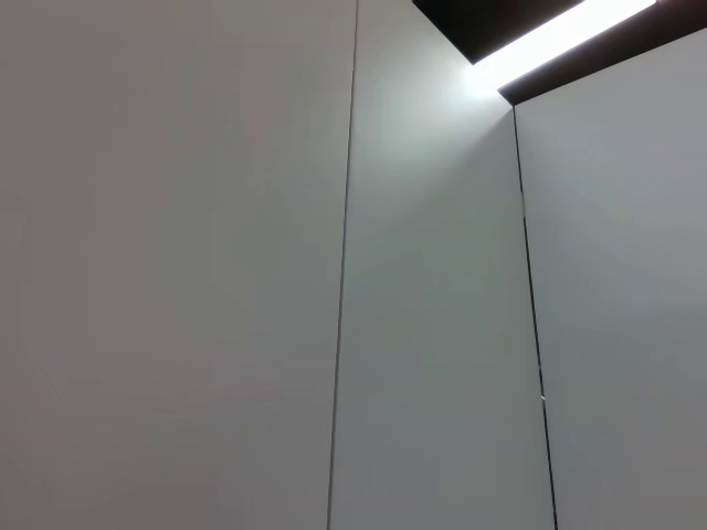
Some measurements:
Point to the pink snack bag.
not in the image
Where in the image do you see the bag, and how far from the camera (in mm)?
not in this picture
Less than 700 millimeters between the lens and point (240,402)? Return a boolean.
true
